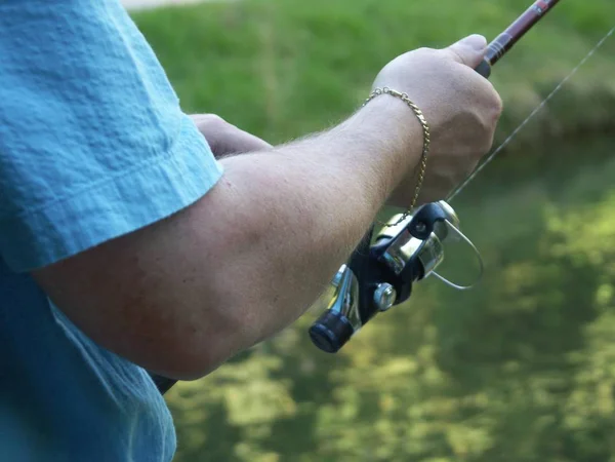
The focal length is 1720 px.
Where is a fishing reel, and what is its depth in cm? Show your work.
Position in the image: (387, 271)
Edge pixels: (312, 341), (453, 212)
Span in pixels = √((453 - 312)² + (341 - 212)²) = 191 px
Physical span ≈ 13.9 cm
Depth = focal length · physical span / span in pixels = 1720 · 13.9 / 191 = 125.2 cm
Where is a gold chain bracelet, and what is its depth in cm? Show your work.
Position in the image: (424, 144)
Edge pixels: (402, 93), (410, 213)
Span in pixels = √((410 - 402)² + (213 - 93)²) = 120 px
Physical span ≈ 6.7 cm
Depth = focal length · physical span / span in pixels = 1720 · 6.7 / 120 = 96.0 cm
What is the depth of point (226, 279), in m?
0.828
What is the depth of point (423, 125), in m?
0.965
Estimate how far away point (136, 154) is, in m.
0.793
